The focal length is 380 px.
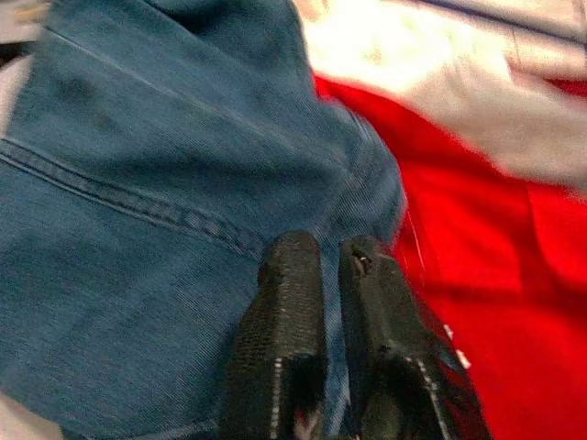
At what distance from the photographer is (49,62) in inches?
7.29

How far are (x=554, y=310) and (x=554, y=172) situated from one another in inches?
3.15

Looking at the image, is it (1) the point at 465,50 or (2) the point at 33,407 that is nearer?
(2) the point at 33,407

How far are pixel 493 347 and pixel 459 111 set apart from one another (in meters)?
0.128

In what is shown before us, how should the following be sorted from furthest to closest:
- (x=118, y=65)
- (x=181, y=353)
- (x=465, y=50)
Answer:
(x=465, y=50) → (x=118, y=65) → (x=181, y=353)

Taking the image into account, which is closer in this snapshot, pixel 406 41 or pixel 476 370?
pixel 476 370

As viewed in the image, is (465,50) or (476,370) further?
(465,50)

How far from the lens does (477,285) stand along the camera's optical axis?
166 mm

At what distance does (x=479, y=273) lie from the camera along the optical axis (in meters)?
0.168

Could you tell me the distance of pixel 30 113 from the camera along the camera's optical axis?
183 mm

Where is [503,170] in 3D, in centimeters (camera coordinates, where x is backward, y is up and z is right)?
(-19.0, 2.6, 10.4)

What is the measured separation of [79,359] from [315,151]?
0.124 metres

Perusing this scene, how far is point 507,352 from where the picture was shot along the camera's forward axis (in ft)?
0.500

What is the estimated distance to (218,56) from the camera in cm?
19.6

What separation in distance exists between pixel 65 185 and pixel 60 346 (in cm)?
6.9

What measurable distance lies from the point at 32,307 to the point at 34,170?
2.45 inches

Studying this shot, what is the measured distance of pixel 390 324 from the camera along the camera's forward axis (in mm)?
63

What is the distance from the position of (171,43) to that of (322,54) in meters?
0.119

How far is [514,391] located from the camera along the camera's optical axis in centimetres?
14.4

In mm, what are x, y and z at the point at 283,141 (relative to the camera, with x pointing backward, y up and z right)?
(-145, 31, -6)

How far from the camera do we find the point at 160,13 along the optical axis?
0.711 feet

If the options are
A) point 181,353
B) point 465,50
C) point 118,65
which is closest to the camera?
point 181,353

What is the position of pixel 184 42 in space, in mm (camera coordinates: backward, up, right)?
(-202, 98, -62)
